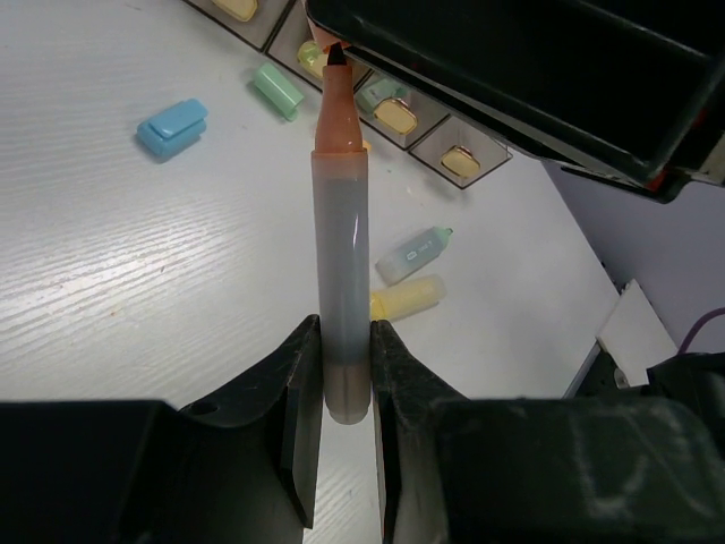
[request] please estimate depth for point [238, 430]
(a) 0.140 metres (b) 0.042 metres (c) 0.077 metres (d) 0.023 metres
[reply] (b) 0.042 metres
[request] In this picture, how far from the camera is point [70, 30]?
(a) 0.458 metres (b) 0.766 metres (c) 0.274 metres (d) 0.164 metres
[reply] (c) 0.274 metres
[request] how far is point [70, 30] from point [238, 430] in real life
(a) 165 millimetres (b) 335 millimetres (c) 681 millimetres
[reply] (b) 335 millimetres
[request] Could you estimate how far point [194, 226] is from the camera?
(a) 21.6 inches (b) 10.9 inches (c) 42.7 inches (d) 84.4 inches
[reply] (b) 10.9 inches
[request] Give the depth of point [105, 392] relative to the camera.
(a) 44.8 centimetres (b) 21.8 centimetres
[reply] (b) 21.8 centimetres
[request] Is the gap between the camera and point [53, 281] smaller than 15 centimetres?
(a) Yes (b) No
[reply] (b) No
